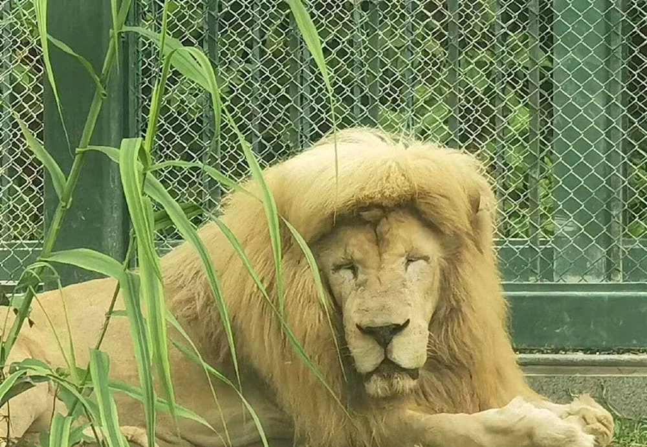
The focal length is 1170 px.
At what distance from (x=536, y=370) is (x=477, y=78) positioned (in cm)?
123

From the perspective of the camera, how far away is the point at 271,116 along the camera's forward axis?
495 cm

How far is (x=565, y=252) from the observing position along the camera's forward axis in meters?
4.69

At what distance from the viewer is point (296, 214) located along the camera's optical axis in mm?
3342

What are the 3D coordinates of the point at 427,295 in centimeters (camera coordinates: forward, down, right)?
(326, 20, 29)

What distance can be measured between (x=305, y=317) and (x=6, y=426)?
2.83 ft

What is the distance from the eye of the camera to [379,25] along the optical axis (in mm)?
4852

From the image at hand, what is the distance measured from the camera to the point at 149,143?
6.95 feet

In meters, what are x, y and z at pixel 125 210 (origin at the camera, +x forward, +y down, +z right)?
(4.64, -0.05, -0.78)

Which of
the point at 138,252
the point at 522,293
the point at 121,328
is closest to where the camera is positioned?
the point at 138,252

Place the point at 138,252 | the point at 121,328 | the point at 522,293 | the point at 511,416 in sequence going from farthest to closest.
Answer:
the point at 522,293 > the point at 121,328 > the point at 511,416 > the point at 138,252

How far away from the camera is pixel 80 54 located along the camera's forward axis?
4.57 metres

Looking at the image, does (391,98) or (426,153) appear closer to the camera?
(426,153)

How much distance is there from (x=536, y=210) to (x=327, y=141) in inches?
53.5

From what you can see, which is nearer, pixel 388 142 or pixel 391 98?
pixel 388 142

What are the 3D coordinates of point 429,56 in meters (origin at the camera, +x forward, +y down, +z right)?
(4.88, -0.69, 0.44)

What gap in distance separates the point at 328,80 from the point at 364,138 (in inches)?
59.0

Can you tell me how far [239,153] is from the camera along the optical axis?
502 centimetres

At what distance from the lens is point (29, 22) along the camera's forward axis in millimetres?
5000

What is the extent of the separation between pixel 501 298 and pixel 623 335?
1.17m

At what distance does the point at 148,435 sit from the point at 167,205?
0.40 m

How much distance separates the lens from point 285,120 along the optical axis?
4953 millimetres

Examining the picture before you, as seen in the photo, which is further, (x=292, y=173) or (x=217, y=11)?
(x=217, y=11)
